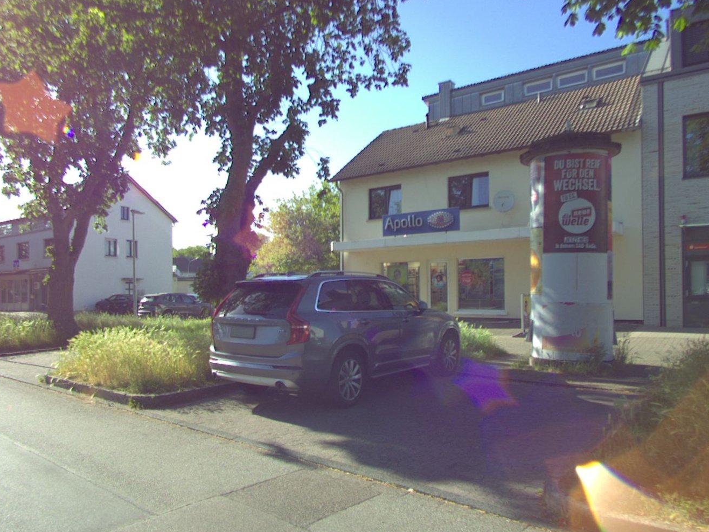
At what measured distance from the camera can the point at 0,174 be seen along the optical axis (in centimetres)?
1689

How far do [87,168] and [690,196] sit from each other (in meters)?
18.0

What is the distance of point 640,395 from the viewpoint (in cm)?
754

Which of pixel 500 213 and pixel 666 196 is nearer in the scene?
pixel 666 196

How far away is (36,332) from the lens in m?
13.9

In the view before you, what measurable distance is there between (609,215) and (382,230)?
11.5 metres

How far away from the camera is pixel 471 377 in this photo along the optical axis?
891 cm

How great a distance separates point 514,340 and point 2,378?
38.2 ft

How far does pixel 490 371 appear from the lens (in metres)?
9.35

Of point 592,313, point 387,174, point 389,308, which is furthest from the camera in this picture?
point 387,174

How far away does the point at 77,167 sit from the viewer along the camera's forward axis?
48.1 feet

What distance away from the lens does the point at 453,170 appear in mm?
20850

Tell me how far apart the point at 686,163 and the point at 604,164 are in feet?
30.7

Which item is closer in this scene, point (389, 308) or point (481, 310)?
point (389, 308)

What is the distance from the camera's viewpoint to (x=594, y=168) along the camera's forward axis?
9736 mm

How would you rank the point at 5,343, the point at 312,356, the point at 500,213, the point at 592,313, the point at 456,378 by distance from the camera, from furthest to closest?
the point at 500,213
the point at 5,343
the point at 592,313
the point at 456,378
the point at 312,356

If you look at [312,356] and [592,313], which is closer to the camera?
[312,356]

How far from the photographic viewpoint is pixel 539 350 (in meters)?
12.1

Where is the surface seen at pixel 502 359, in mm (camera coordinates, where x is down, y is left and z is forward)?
(1771, -2856, 10760)

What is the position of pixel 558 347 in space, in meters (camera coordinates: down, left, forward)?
(1.39, -3.55, 9.76)

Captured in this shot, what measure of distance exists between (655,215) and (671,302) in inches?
102

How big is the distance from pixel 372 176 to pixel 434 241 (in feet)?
15.1

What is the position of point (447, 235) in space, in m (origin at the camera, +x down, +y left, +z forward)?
(-1.03, -3.22, 19.27)
